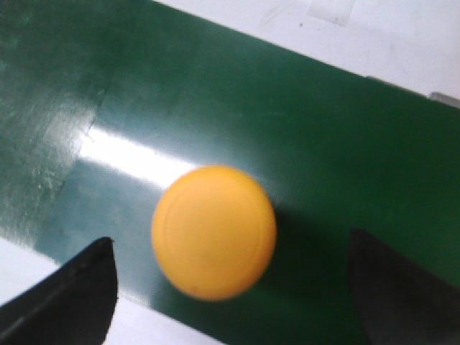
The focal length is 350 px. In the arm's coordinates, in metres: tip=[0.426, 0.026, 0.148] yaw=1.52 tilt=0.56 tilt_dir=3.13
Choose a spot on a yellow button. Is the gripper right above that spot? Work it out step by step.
Yellow button: at (214, 226)
Where the gripper would land: (236, 261)
Offset right in the image ≈ -0.008 m
Offset up in the image ≈ 0.011 m
Image right, in the arm's axes = (cos(yaw), sin(yaw)) = (cos(1.52), sin(1.52)) = (0.051, 0.999)
Image up, in the arm's axes = (-sin(yaw), cos(yaw)) = (-0.999, 0.051)
Move = offset right × image right + offset up × image up = -0.008 × (0.051, 0.999) + 0.011 × (-0.999, 0.051) = (-0.011, -0.007) m
Goal = tip + move = (0.426, 0.026) + (-0.011, -0.007) = (0.415, 0.019) m
Length of the move = √((-0.011)² + (-0.007)²) = 0.013 m
Lined up (within 0.02 m)? 0.013 < 0.02, so yes
